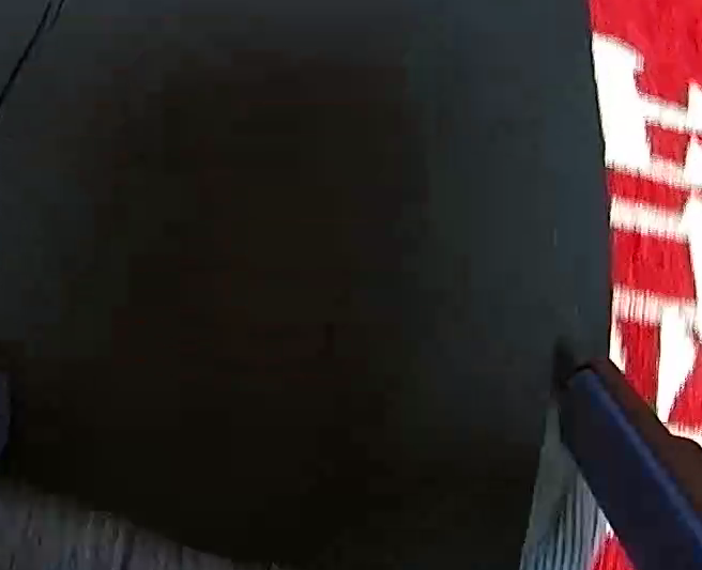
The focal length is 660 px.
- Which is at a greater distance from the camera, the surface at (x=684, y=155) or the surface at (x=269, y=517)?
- the surface at (x=684, y=155)
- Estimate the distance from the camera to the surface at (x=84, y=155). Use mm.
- 121 mm
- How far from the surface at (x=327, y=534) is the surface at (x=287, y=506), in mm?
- 8 mm
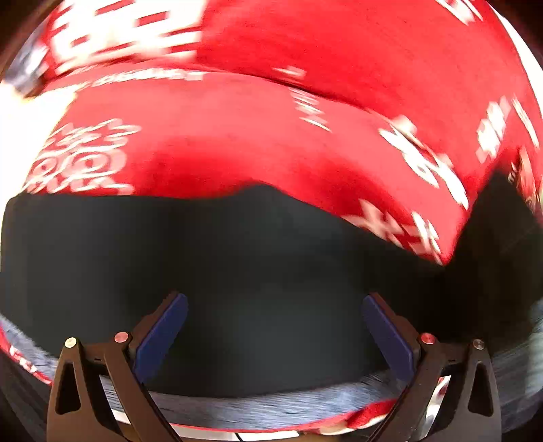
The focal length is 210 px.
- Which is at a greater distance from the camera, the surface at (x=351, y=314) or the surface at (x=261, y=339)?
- the surface at (x=351, y=314)
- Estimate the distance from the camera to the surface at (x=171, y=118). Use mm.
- 238 mm
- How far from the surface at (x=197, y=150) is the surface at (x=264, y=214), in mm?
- 127 mm
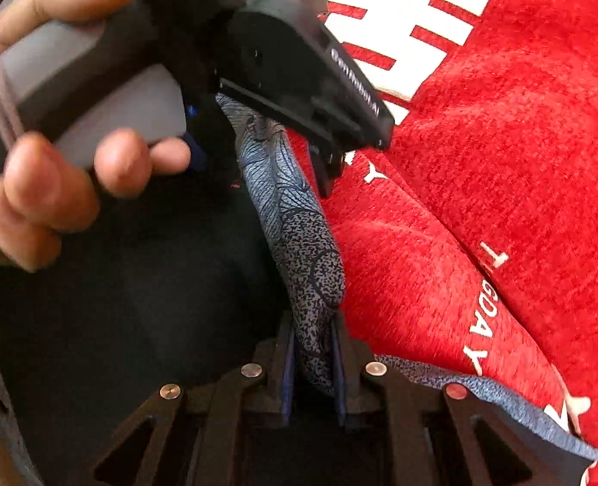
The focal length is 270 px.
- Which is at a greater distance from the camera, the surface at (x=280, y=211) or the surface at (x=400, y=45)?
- the surface at (x=400, y=45)
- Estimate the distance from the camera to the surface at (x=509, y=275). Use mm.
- 212 mm
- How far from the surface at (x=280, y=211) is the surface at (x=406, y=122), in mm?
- 216 mm
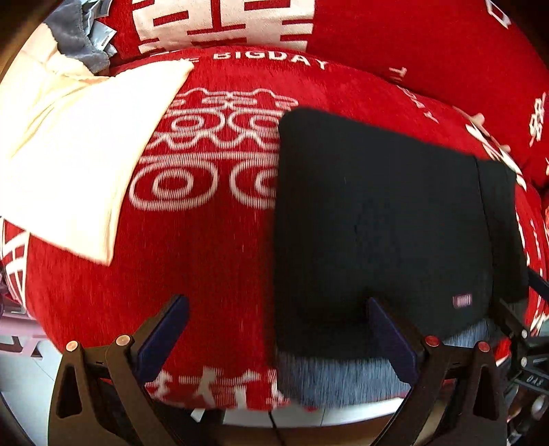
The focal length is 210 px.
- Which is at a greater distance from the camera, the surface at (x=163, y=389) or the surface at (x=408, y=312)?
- the surface at (x=163, y=389)
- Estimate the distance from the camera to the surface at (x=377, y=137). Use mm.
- 135 mm
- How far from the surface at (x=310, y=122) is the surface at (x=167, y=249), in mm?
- 141 mm
